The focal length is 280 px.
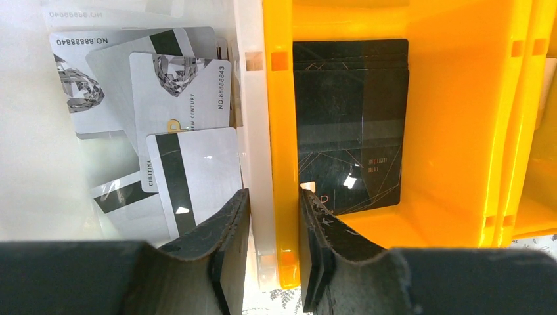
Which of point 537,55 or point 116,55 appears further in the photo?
point 116,55

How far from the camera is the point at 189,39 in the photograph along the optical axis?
0.17 meters

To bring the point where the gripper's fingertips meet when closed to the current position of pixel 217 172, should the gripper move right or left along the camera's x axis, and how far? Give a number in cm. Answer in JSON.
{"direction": "left", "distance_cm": 4.0}

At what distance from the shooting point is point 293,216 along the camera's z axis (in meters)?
0.13

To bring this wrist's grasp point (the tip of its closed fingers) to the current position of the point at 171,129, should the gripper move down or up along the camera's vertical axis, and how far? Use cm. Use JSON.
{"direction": "up", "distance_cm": 3.8}

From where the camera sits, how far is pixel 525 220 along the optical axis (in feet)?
0.69

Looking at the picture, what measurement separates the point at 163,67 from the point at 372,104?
0.451 ft

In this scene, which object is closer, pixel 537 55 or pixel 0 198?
pixel 537 55

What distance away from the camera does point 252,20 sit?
10.4cm

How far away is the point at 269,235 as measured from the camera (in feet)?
0.43

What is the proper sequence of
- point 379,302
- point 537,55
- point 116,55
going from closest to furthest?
point 379,302 → point 537,55 → point 116,55

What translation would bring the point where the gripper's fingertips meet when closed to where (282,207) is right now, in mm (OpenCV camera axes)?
(3, 2, -23)

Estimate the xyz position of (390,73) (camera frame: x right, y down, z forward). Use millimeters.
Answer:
(76, -60, 194)

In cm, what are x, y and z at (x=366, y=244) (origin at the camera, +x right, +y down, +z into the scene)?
(2.3, 2.3, 7.6)

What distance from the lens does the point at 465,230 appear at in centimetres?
16.6

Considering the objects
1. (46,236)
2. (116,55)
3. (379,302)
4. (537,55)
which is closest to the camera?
(379,302)

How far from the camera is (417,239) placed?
203 mm

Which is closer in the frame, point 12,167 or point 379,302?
point 379,302

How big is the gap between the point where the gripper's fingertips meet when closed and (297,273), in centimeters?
4.0

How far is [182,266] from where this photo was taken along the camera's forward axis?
1.71 inches

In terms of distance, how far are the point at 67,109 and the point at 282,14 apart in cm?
14.5

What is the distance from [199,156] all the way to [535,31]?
185mm

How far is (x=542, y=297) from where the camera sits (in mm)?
29

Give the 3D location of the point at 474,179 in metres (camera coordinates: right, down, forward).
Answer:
(0.107, 0.010, 0.154)

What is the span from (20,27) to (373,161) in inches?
9.09

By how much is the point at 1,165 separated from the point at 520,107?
0.945 ft

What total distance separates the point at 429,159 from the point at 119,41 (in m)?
0.21
